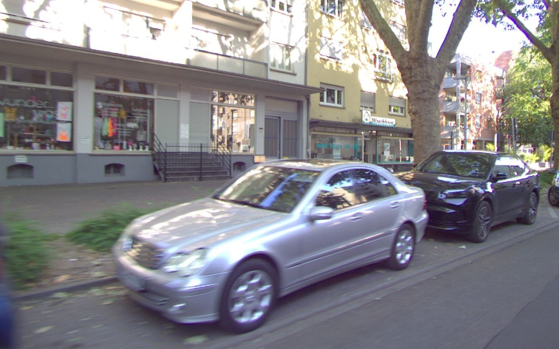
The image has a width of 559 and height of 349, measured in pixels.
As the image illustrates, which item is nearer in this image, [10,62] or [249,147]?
[10,62]

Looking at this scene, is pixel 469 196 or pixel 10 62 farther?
pixel 10 62

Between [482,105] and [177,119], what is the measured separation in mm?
48558

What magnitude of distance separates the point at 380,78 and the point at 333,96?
3521 mm

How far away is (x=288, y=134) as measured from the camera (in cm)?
2175

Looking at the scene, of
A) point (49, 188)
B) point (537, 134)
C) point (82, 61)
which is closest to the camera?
point (49, 188)

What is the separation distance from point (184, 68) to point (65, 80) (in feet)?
15.7

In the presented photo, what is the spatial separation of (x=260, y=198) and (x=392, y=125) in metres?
23.3

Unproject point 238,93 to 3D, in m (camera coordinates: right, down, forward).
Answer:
(-2.06, -3.91, 19.08)

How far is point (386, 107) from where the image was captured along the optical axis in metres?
28.0

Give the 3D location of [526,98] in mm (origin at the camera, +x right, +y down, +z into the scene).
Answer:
(33792, -10094, 53889)

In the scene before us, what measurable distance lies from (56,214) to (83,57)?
7.92 metres

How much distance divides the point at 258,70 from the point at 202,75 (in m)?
3.41

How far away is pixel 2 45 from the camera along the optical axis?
12118mm

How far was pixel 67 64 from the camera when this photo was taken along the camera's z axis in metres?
14.0

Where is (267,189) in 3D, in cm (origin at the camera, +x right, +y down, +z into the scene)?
(-17, 21, 555)

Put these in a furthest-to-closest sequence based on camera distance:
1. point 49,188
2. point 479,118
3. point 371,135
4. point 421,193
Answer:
point 479,118 → point 371,135 → point 49,188 → point 421,193

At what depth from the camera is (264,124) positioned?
20183 millimetres

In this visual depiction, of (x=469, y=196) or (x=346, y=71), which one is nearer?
(x=469, y=196)

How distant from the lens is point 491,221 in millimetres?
7192

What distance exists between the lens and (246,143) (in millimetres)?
20136

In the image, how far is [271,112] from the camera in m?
20.8

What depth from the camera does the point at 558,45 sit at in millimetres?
18996
